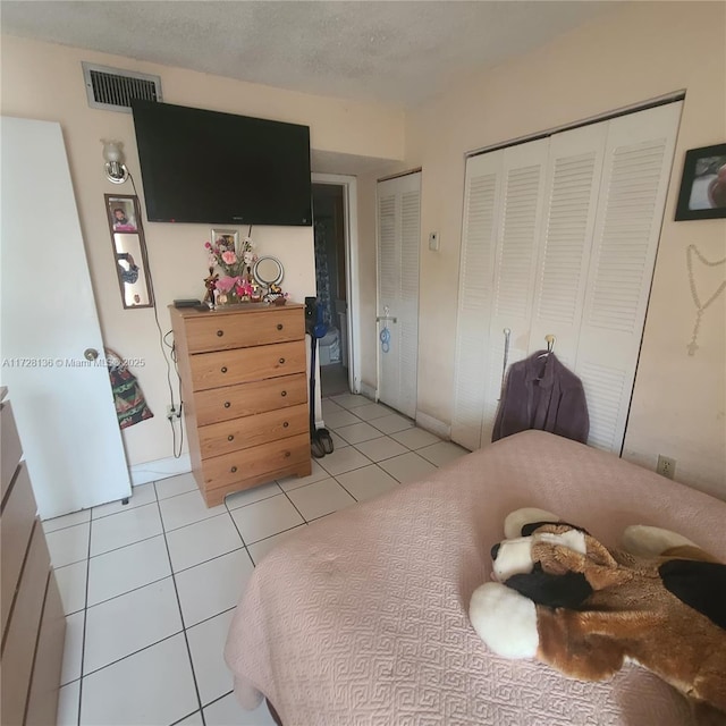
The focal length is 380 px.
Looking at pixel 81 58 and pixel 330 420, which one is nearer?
pixel 81 58

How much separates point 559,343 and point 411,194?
5.41ft

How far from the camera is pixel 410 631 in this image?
0.88 m

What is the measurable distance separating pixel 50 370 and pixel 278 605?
188cm

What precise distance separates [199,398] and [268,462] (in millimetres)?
606

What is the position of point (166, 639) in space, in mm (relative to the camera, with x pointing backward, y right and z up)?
(-1489, -767, -1076)

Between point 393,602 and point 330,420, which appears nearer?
point 393,602

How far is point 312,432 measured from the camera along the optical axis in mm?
2951

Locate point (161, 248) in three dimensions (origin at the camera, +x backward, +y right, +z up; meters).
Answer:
(-2.32, -1.22, 0.69)

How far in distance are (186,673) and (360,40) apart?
285cm

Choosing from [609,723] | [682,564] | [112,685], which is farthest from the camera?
[112,685]

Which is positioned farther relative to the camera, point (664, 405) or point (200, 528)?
point (200, 528)

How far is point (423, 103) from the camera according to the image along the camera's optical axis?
8.93 feet

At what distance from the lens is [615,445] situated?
1.96m

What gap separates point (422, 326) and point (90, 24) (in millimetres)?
2507

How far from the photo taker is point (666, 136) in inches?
63.4

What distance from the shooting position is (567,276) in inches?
80.1

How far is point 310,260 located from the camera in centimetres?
285

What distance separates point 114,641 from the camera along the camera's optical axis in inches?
58.4

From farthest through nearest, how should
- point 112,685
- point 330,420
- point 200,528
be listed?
point 330,420, point 200,528, point 112,685

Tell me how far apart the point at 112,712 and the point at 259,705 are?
485 mm

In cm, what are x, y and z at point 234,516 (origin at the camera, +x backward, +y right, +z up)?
(-220, -74, -88)

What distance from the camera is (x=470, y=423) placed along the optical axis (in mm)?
2791
